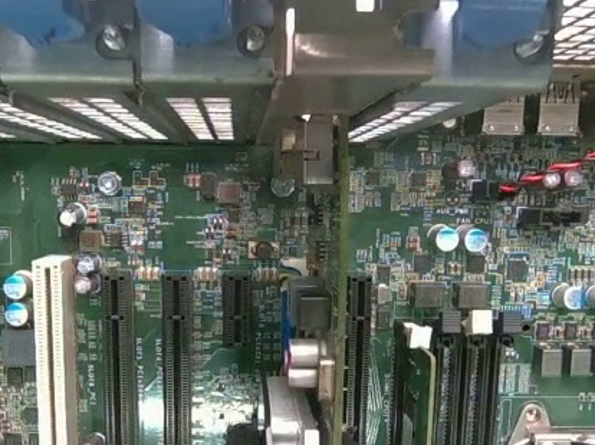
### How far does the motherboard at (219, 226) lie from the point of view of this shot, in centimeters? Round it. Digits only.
19

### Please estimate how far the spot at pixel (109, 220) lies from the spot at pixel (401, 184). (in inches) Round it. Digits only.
4

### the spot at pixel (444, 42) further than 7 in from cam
no

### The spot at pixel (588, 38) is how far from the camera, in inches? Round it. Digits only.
6

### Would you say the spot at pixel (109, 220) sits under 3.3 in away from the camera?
no

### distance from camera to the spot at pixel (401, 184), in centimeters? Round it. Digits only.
20

